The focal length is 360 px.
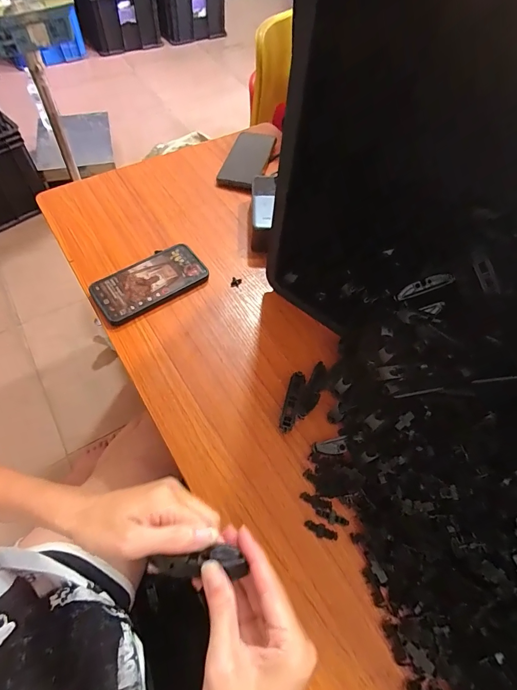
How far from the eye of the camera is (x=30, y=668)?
30.3cm

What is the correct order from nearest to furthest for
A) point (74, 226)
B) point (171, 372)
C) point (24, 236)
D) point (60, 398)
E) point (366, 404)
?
point (366, 404) < point (171, 372) < point (74, 226) < point (60, 398) < point (24, 236)

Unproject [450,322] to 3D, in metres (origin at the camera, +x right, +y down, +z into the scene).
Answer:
(0.253, -0.030, 0.478)

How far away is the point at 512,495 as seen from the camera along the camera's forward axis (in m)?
0.356

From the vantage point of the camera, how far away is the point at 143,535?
9.52 inches

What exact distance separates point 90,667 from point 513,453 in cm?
50.0

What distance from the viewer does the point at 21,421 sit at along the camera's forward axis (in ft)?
3.489

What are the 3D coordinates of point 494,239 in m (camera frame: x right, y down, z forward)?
(0.352, -0.158, 0.540)

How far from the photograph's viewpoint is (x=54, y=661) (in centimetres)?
33.3

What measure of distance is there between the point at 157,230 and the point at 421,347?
1.476ft

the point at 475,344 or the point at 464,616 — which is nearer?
the point at 464,616

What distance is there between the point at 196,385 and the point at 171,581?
42.4 cm

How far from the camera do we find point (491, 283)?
50.2cm

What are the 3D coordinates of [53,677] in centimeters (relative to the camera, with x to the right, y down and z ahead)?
(-18.8, 30.4, 32.8)

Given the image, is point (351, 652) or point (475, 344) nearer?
point (351, 652)

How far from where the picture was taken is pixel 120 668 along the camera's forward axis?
39.3 centimetres

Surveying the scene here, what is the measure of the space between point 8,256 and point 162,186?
1093mm

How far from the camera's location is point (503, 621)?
1.022 feet

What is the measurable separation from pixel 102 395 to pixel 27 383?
23.3 centimetres

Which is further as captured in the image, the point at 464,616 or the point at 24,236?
the point at 24,236

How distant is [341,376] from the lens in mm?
461

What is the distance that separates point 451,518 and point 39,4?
1.535 m

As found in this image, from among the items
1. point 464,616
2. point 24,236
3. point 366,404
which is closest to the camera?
point 464,616
